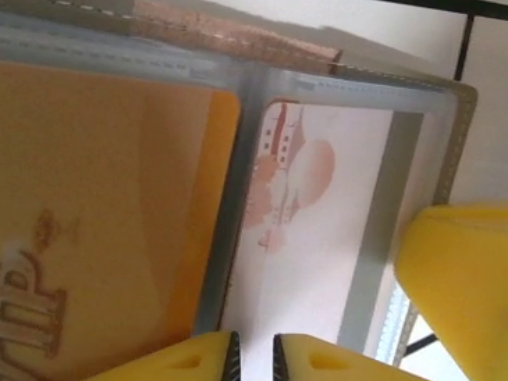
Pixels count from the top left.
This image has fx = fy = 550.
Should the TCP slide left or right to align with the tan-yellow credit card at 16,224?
Left.
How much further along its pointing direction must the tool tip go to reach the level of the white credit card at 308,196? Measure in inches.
Close to 0.8 in.
